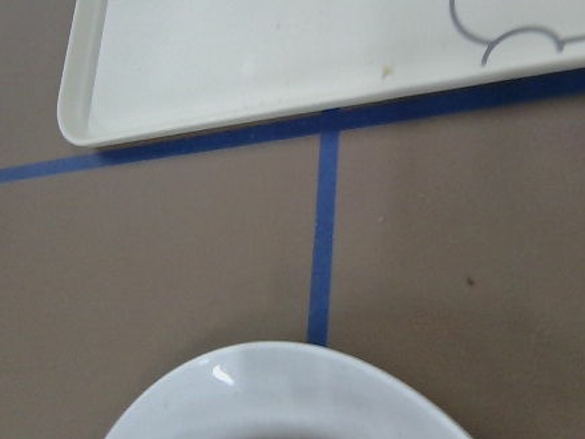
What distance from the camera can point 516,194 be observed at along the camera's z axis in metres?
0.230

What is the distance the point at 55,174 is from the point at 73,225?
0.143ft

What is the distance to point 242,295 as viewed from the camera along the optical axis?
0.966 feet

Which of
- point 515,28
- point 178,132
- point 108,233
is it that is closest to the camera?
point 515,28

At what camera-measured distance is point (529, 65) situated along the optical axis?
22.7 centimetres

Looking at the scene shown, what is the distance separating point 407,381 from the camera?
240mm

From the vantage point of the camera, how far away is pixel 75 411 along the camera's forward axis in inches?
13.45

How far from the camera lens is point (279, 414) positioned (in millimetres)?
240

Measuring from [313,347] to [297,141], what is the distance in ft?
0.362

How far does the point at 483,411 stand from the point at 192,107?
0.704ft

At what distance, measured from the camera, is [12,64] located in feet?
1.510

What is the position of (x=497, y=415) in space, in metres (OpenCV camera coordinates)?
(0.073, 0.069, 0.218)

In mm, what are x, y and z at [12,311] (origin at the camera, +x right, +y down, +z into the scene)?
(-170, 56, 392)

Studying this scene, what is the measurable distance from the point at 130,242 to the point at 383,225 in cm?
15.4

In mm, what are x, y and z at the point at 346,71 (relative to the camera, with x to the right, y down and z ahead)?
(25, -70, 285)

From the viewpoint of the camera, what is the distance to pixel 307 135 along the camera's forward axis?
293 millimetres

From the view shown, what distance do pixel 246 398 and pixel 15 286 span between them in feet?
0.709

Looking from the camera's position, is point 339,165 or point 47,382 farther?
point 47,382

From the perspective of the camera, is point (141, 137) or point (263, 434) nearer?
point (263, 434)

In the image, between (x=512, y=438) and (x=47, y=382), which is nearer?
(x=512, y=438)

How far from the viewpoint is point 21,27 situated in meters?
0.466

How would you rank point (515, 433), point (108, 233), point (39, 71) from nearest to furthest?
point (515, 433)
point (108, 233)
point (39, 71)

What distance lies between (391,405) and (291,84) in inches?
6.44
